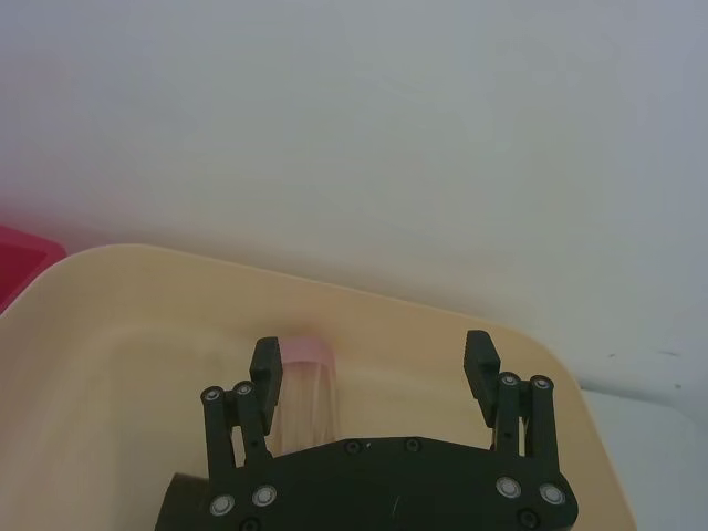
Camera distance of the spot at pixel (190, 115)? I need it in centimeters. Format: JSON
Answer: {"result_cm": 25.3}
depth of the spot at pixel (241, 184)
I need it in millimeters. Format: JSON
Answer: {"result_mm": 282}
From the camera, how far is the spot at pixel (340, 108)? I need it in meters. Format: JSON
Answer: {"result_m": 0.245}
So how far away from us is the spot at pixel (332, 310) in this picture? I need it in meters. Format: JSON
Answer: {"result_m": 0.297}
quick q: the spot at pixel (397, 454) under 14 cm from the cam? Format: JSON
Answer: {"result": true}
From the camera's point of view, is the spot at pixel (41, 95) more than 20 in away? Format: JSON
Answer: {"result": false}
